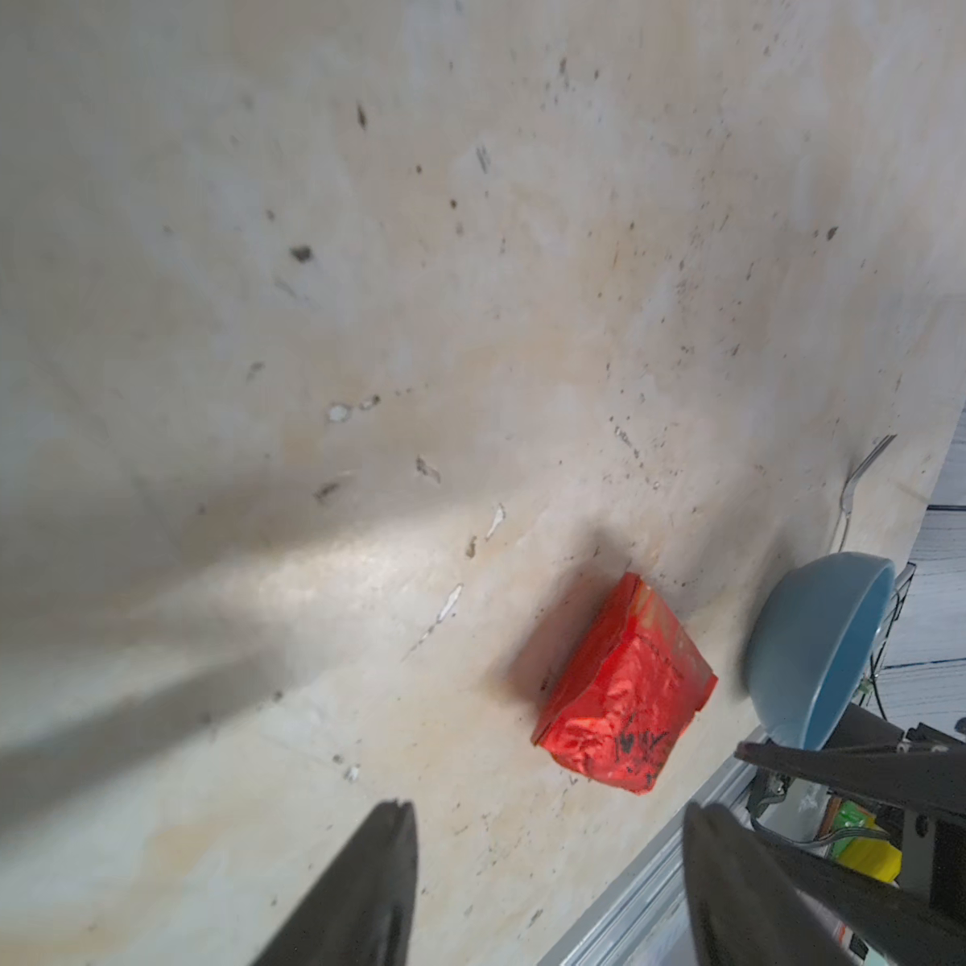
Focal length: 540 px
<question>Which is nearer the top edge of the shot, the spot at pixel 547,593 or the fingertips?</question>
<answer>the spot at pixel 547,593</answer>
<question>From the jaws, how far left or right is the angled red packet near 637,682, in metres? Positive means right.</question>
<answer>+0.031</answer>
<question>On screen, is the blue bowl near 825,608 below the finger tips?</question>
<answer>no</answer>
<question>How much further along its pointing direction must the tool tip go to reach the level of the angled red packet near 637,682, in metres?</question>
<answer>0.061</answer>
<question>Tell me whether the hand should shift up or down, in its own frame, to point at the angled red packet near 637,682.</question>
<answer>down</answer>
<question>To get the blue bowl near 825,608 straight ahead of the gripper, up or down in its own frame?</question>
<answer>down</answer>
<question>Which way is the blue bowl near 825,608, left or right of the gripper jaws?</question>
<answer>right</answer>
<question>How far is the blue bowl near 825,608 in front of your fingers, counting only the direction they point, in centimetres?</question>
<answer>16.3</answer>
